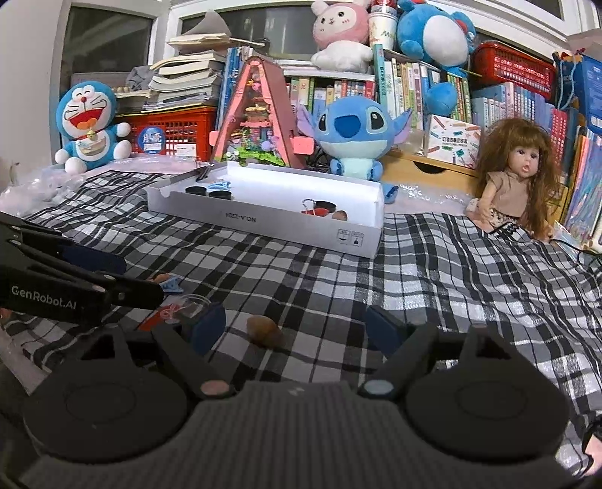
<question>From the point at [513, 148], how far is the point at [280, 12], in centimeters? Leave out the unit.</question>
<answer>81.8</answer>
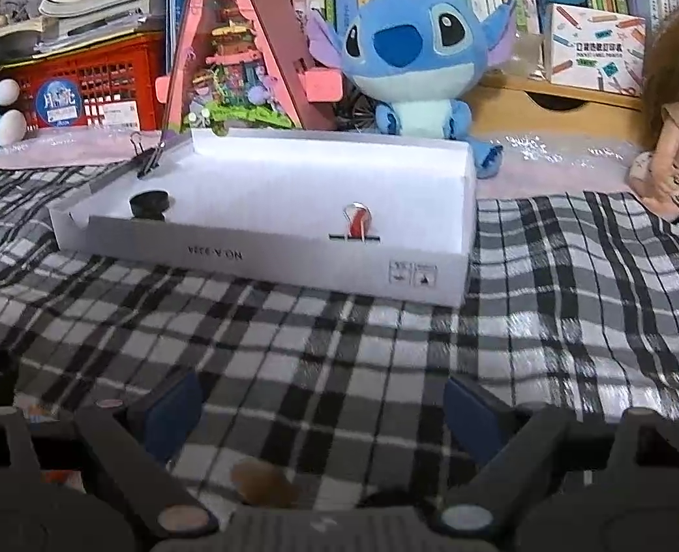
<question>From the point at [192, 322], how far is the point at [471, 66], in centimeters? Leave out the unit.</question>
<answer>34.3</answer>
